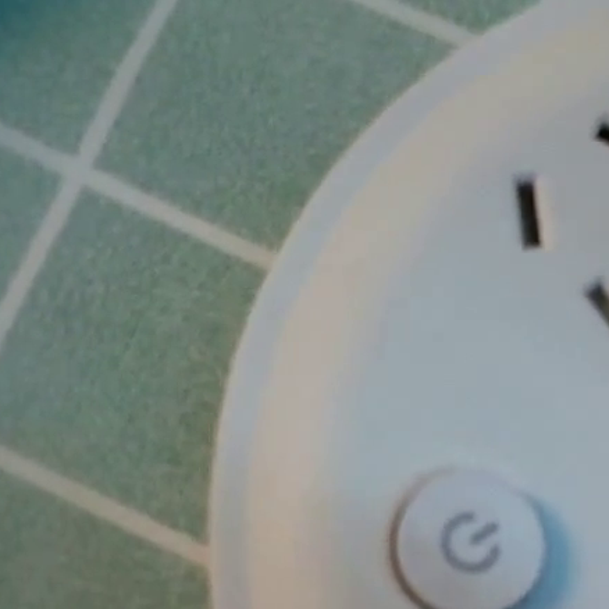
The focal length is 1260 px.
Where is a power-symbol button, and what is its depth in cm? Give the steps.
Pixel: (469, 534)
Edge pixels: (394, 545), (545, 545)
Apparent span = 545 − 394 = 151 px
Real span ≈ 1.5 cm
Distance from the camera = focal length × real span / apparent span = 1260 × 1.5 / 151 = 12.5 cm
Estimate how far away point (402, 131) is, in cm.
13.9
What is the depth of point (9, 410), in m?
0.162
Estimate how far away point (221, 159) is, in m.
0.167
